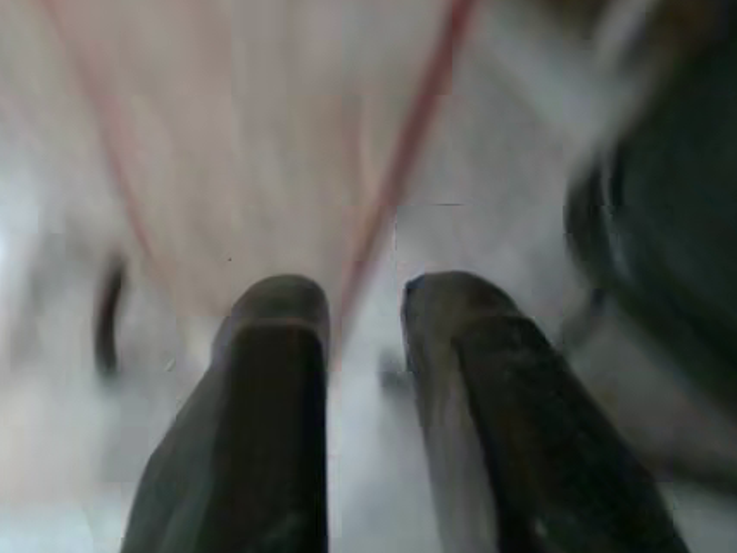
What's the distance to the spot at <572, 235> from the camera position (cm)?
41.6 centimetres.
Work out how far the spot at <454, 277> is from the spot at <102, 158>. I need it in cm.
32.2 centimetres.
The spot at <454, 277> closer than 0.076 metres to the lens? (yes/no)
No.
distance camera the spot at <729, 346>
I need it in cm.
37.3 centimetres.
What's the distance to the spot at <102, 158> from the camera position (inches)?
14.6 inches.
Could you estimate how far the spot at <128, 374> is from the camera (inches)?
28.2 inches.
